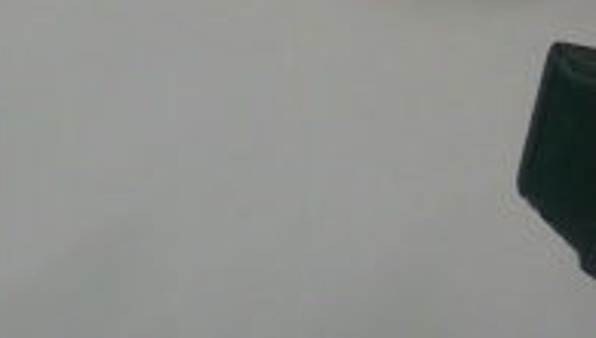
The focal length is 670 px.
depth of the spot at pixel (290, 109)
(in millimetres) -> In this image, the depth of the spot at pixel (290, 109) is roughly 252 mm.
Compute the depth of the spot at pixel (385, 182) in camera coordinates. (in millimetres) -> The spot at pixel (385, 182) sits 226 mm from the camera.
Looking at this photo, what's the depth of the spot at pixel (99, 259) in millimetres? -> The z-distance from the camera to the spot at pixel (99, 259) is 194 mm.
Which one is more distant from the lens: the spot at pixel (268, 296) or the spot at pixel (324, 127)? -> Of the spot at pixel (268, 296) and the spot at pixel (324, 127), the one farther from the camera is the spot at pixel (324, 127).
Could you work out the distance between the spot at pixel (284, 195) and the spot at pixel (385, 182) in millimetres? -> The real-world distance between the spot at pixel (284, 195) and the spot at pixel (385, 182) is approximately 33 mm.
